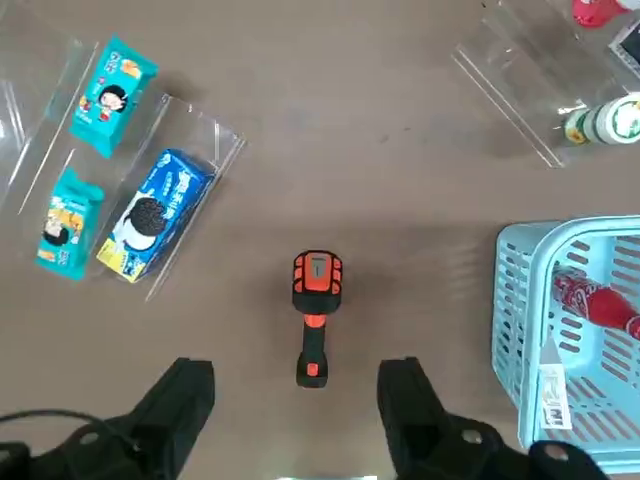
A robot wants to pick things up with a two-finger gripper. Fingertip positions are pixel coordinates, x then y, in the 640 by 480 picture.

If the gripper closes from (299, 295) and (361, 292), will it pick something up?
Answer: No

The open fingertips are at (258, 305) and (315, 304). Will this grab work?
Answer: No

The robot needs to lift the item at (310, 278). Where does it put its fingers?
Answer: [[285, 289], [347, 283]]

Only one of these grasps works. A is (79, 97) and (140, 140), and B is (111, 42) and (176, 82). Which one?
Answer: A

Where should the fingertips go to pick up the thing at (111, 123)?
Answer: [[94, 64], [157, 109]]

